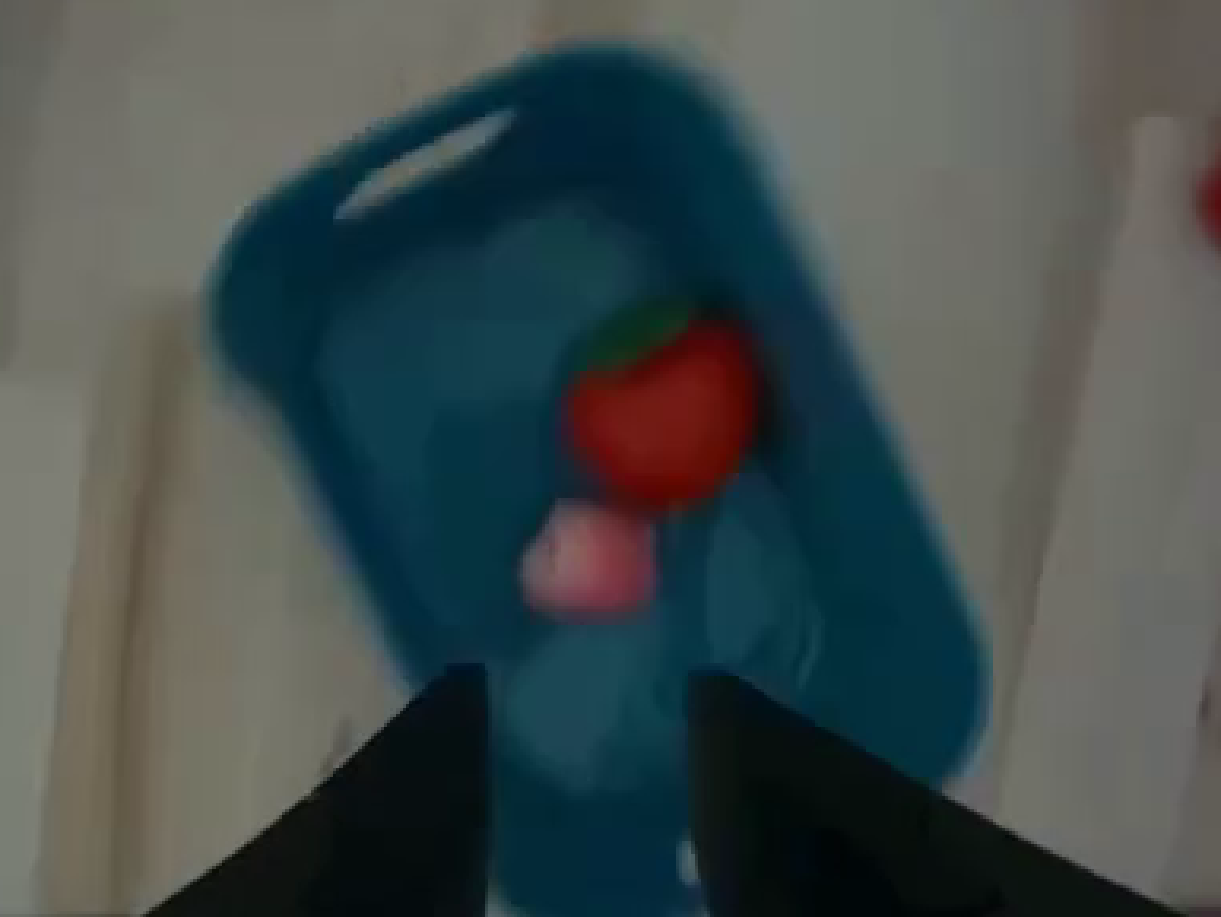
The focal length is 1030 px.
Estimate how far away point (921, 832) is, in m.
0.068
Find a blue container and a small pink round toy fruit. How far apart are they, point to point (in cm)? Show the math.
Blue container: pixel (410, 303), depth ≈ 23.6 cm
Small pink round toy fruit: pixel (588, 566), depth ≈ 22.3 cm
Offset in the image plane ≈ 7.2 cm
Depth offset = 23.6 - 22.3 = 1.3 cm
Distance = √(offset in the image plane² + depth offset²) = √(7.2² + 1.3²) = 7.3 cm
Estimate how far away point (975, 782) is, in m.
0.255
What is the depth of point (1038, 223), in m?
0.241
